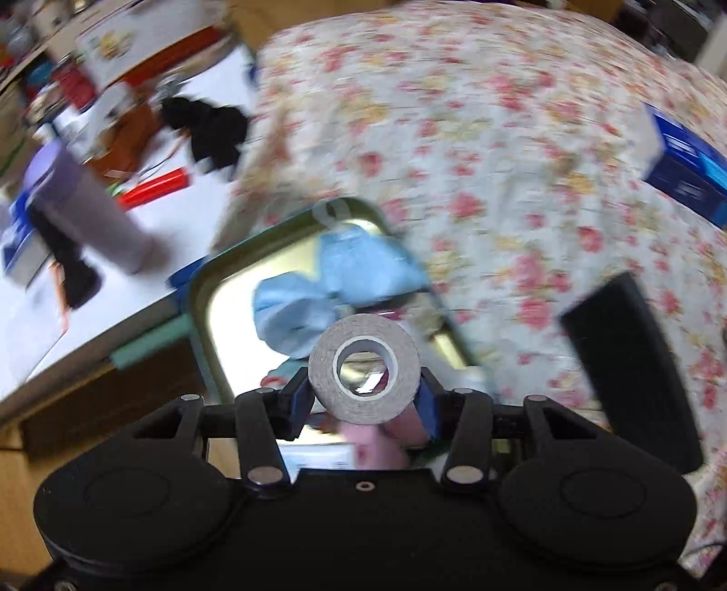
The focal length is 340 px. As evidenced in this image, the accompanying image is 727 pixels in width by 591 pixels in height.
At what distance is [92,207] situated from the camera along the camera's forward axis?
23.3cm

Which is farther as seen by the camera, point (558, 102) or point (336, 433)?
point (558, 102)

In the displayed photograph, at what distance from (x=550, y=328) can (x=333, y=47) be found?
0.405 meters

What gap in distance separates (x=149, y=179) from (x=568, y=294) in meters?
0.501

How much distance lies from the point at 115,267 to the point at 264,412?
344 millimetres

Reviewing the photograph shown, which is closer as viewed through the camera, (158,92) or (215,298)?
(215,298)

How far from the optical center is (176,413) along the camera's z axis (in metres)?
0.082

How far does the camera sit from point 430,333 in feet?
0.883

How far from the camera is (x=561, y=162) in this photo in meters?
0.258

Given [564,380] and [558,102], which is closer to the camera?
[564,380]

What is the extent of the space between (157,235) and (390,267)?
0.937 feet

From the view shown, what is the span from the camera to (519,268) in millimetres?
238

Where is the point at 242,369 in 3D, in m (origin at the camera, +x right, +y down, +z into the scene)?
(-0.110, 0.065, 0.282)

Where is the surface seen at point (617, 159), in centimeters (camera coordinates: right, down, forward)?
(27.6, -15.1, 27.5)

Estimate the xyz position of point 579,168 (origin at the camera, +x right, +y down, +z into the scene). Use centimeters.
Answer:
(20.0, -12.0, 25.8)

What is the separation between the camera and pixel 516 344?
9.15 inches

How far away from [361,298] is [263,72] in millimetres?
327

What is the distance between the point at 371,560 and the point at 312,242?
0.302 meters

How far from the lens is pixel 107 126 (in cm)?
32.0

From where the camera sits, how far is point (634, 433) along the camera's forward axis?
0.171 meters

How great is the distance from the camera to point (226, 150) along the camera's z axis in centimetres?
37.1

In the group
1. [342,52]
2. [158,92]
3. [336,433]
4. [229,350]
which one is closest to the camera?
[336,433]

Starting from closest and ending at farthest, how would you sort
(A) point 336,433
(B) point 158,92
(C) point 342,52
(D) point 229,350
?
(A) point 336,433
(D) point 229,350
(C) point 342,52
(B) point 158,92
